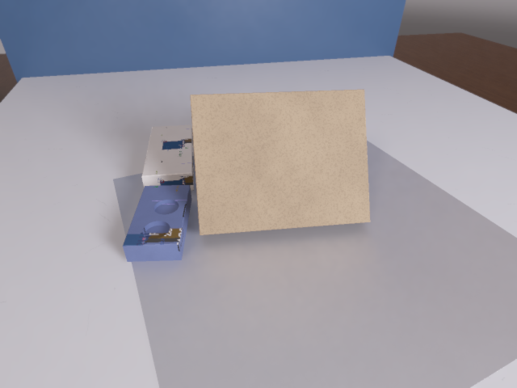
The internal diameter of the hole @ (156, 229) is 1 in.
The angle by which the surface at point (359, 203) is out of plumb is 33°.
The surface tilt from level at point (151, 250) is 90°.
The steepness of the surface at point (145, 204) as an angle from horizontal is 0°.
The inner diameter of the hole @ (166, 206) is 1 in.
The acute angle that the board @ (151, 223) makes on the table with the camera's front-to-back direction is 4°.
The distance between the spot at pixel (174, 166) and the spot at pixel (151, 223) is 4 in.
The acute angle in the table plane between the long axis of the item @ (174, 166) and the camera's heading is 10°.
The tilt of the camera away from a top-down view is 54°.
